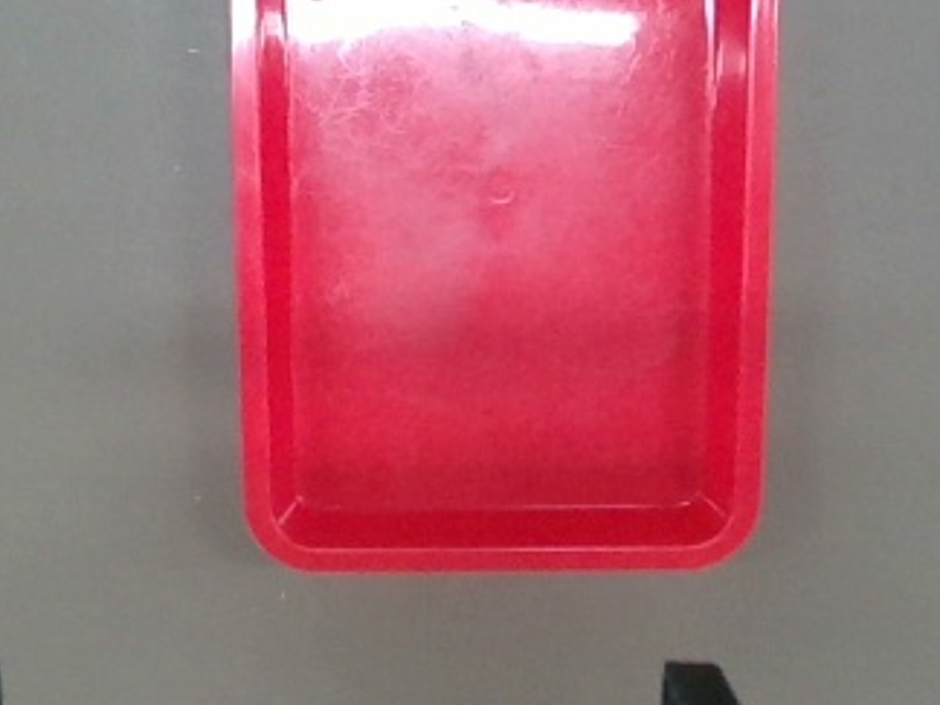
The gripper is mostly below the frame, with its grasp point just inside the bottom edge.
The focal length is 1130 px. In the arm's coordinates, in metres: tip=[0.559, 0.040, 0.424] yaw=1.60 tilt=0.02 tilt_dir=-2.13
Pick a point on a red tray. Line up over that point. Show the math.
Red tray: at (509, 105)
Where the gripper would land: (404, 308)
Offset right in the picture ≈ 0.054 m
Offset up in the picture ≈ 0.103 m
Picture right, in the arm's axes = (cos(yaw), sin(yaw)) = (cos(1.60), sin(1.60)) = (-0.029, 1.000)
Picture up, in the arm's axes = (-sin(yaw), cos(yaw)) = (-1.000, -0.029)
Move = offset right * picture right + offset up * picture up = 0.054 * (-0.029, 1.000) + 0.103 * (-1.000, -0.029) = (-0.105, 0.051) m
Target = tip + move = (0.559, 0.040) + (-0.105, 0.051) = (0.454, 0.091) m
Distance to move = sqrt((-0.105)^2 + 0.051^2) = 0.117 m
Lined up to begin with (within 0.02 m)? 0.117 >= 0.02, so no
